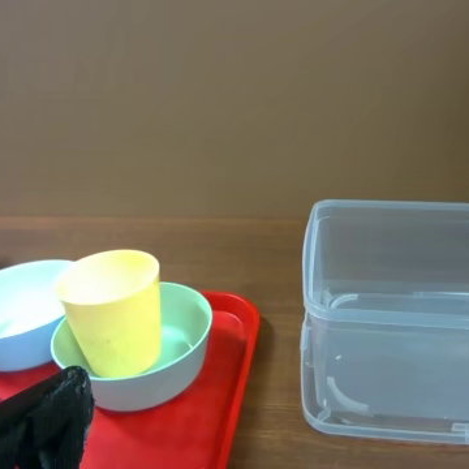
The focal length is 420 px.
Operator: Does reaching the cup mean moving the hand left or right?
Robot: left
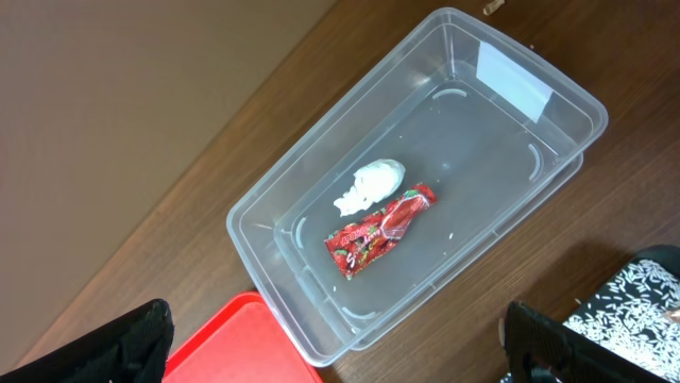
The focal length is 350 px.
Operator: Does reaching the red wrapper mean moving the hand left or right?
Robot: right
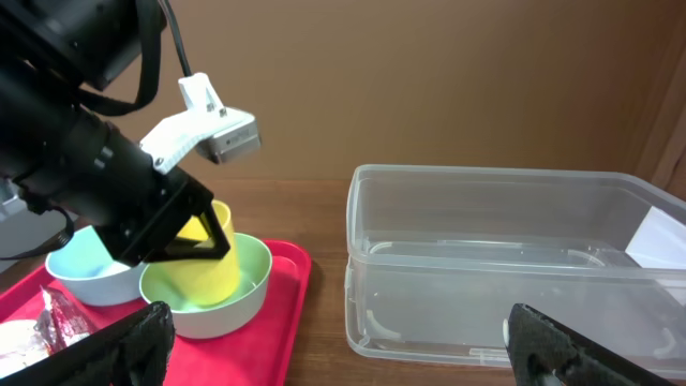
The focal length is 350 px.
Operator: Does reaching the cup near <206, 279> mean moving the hand left or right?
Robot: left
